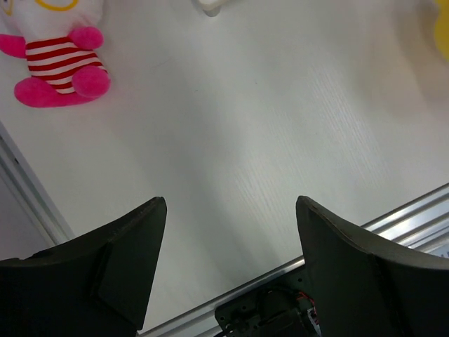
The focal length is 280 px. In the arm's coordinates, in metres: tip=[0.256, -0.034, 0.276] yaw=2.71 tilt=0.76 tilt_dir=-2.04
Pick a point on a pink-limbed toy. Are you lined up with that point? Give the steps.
Pink-limbed toy: at (59, 38)
Where the gripper would land if lowered straight down: (226, 162)
Error right in the image ≈ -0.189 m
Error up in the image ≈ 0.151 m
Image right, in the arm's axes = (cos(yaw), sin(yaw)) = (cos(2.71), sin(2.71)) = (-0.908, 0.418)
Image up, in the arm's axes = (-sin(yaw), cos(yaw)) = (-0.418, -0.908)
Move = error right · image right + error up · image up = -0.189 · (-0.908, 0.418) + 0.151 · (-0.418, -0.908) = (0.108, -0.216) m
Target = tip + move = (0.256, -0.034) + (0.108, -0.216) = (0.364, -0.250) m
Length of the move = √(0.108² + (-0.216)²) = 0.241 m
Lined up (within 0.02 m)? 0.241 ≥ 0.02, so no
